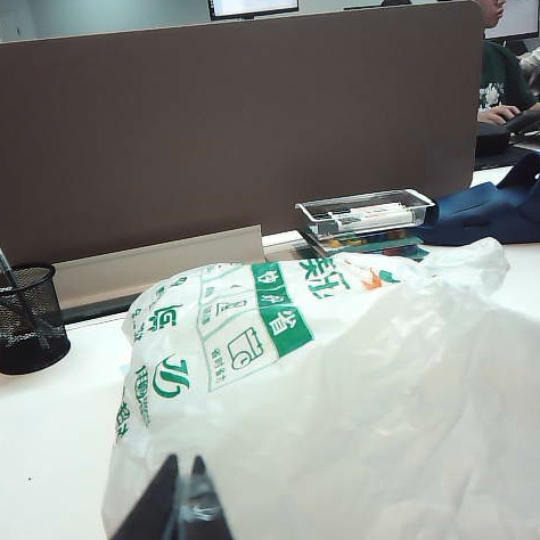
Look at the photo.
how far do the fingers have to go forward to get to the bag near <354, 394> 14.1 centimeters
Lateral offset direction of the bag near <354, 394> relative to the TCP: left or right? right
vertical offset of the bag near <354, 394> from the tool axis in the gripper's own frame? 11.0 centimeters down
